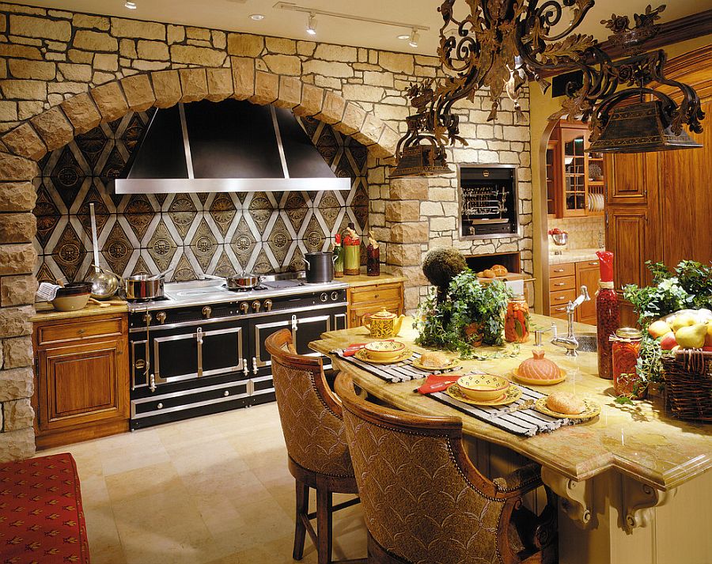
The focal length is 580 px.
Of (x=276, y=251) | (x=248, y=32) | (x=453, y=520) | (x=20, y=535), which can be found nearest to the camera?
(x=453, y=520)

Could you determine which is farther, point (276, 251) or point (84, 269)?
point (276, 251)

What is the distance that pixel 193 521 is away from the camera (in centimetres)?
326

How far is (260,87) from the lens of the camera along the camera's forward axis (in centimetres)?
489

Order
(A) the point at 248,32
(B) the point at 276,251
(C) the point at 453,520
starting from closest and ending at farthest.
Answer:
(C) the point at 453,520 < (A) the point at 248,32 < (B) the point at 276,251

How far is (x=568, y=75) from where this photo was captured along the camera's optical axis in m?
5.72

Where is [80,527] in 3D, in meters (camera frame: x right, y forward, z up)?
(-1.25, 2.61, -1.11)

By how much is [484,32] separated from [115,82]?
122 inches

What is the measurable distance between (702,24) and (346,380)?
14.7 ft

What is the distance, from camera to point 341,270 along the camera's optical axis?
20.0 ft

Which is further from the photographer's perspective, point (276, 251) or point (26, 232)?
point (276, 251)

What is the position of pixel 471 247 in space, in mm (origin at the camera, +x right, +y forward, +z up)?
(1255, 6227, 377)

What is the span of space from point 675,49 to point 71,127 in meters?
4.97

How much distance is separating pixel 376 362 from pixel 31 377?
2736 mm

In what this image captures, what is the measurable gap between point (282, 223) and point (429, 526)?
444 cm

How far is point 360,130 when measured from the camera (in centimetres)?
545

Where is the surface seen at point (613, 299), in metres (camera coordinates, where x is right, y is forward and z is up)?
(1.08, 2.41, -0.07)

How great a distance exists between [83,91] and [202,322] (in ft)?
6.48

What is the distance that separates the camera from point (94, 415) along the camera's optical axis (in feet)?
14.5

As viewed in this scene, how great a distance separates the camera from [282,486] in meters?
3.66

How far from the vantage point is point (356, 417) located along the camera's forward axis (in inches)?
75.2

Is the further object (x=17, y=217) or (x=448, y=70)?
(x=448, y=70)

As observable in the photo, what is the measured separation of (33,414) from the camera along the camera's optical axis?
4086 mm
